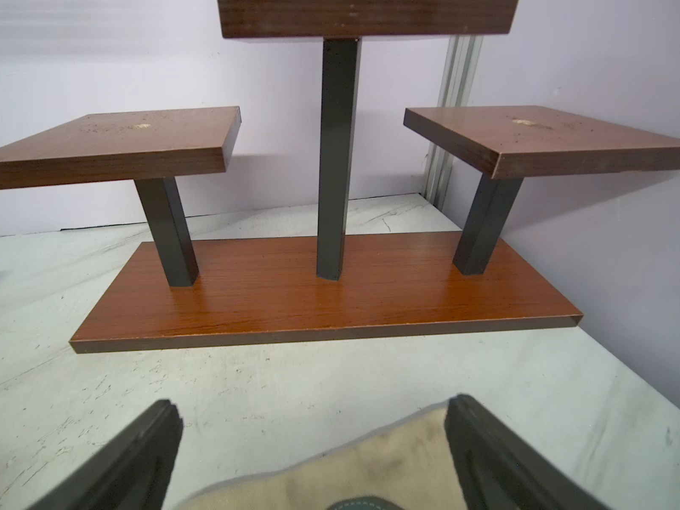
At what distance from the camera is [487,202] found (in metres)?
0.283

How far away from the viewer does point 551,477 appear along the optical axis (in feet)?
0.217

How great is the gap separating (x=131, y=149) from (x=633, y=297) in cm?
41.3

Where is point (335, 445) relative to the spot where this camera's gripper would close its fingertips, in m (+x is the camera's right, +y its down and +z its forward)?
(0.005, 0.075, 0.107)

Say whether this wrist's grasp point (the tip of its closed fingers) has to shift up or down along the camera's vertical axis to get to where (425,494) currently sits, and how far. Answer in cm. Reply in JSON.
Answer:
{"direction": "down", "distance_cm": 8.5}

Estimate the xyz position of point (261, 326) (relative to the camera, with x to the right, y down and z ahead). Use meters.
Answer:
(-0.074, 0.061, 0.259)

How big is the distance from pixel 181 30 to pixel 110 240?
0.280 m

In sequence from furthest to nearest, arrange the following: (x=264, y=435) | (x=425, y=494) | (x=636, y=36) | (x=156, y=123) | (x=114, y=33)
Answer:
(x=114, y=33), (x=636, y=36), (x=156, y=123), (x=264, y=435), (x=425, y=494)

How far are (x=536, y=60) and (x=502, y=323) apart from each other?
0.870ft

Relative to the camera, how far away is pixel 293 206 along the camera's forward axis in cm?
47.6

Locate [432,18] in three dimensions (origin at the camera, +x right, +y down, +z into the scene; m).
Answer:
(0.046, -0.112, 0.149)

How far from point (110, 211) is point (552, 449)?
0.558 m

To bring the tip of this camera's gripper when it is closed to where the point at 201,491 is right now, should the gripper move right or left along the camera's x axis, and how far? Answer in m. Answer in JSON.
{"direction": "left", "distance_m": 0.077}

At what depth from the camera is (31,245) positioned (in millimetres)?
361

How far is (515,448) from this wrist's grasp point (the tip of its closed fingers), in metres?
0.056

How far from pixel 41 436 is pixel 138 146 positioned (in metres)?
0.204

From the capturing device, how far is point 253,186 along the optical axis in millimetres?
438

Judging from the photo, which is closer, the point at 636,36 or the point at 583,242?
the point at 636,36

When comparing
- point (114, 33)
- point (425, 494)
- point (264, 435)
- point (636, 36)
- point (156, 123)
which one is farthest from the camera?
point (114, 33)

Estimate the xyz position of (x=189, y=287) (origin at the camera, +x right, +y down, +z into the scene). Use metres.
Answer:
(-0.162, 0.032, 0.290)

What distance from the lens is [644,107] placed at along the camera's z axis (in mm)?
255

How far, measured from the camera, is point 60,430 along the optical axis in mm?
188

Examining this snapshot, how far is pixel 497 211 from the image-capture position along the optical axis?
0.937 feet

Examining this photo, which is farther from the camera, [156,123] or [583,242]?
[583,242]

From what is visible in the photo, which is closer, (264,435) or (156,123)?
(264,435)

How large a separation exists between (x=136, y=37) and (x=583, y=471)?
548 millimetres

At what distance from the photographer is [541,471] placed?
67mm
